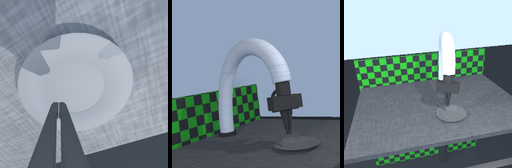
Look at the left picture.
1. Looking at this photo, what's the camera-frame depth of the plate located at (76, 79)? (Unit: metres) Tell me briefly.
0.177 m.
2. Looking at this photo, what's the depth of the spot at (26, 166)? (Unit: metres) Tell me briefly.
0.284 m.
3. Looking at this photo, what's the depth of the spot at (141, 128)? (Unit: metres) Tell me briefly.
0.265 m.
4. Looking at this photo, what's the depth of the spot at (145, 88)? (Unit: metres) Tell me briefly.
0.213 m.
